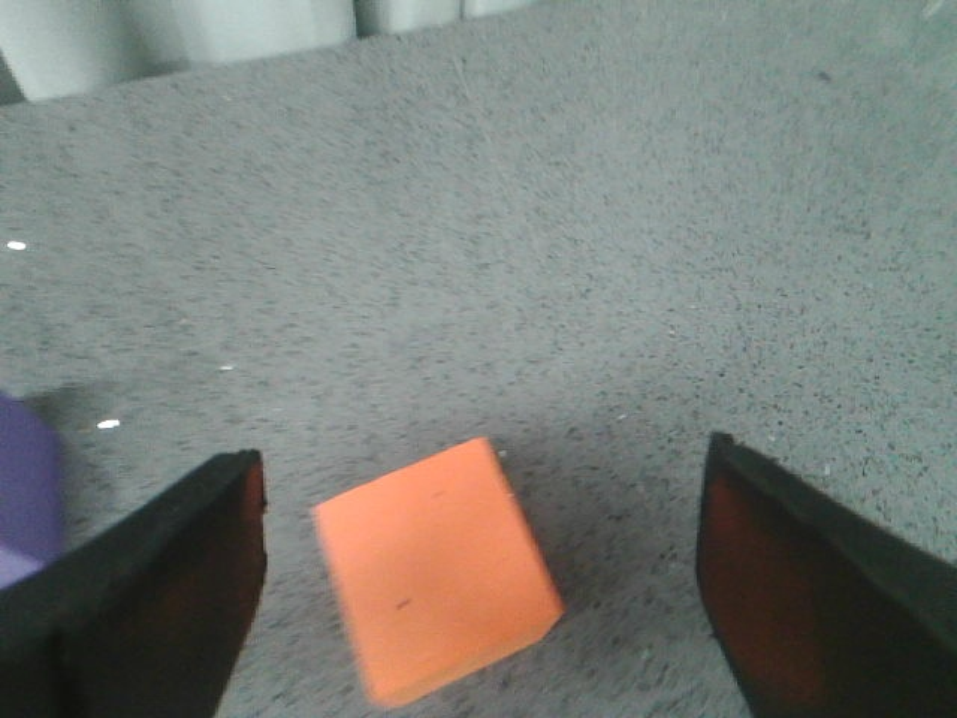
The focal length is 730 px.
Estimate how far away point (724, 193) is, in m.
0.384
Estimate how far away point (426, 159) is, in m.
0.391
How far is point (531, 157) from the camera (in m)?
0.393
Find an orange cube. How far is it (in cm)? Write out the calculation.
Position in the image: (437, 567)
Edges: (343, 611), (528, 531)
Size in the image = sqrt((528 - 343)^2 + (611 - 531)^2) = 202 px
Physical size: about 6.1 cm
Distance from the camera = focal length * physical size / size in the image = 730 * 6.1 / 202 = 22.0 cm
